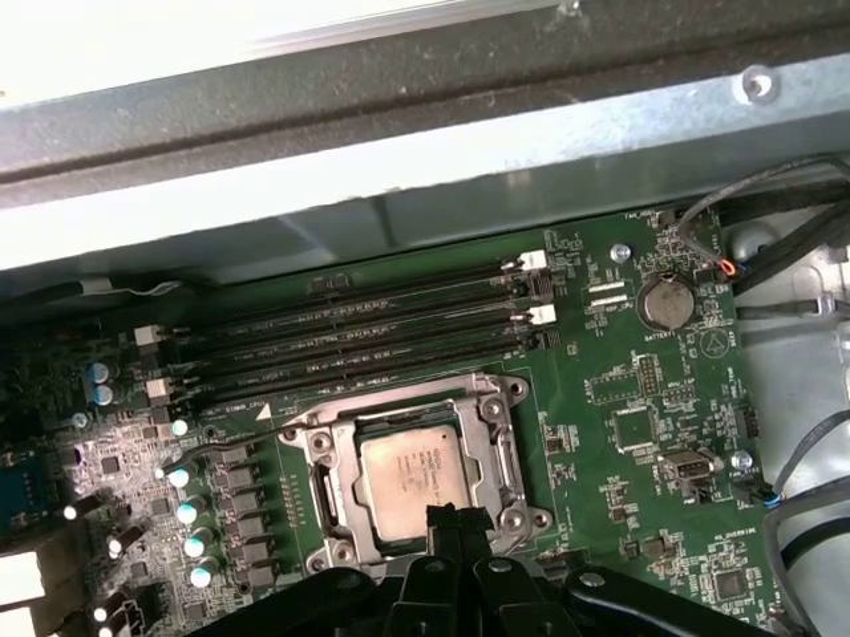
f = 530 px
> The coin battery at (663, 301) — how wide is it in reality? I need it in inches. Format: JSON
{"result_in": 0.9}
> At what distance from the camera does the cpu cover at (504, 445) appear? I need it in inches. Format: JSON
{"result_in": 8.2}
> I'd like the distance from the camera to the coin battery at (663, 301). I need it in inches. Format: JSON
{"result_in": 8.3}
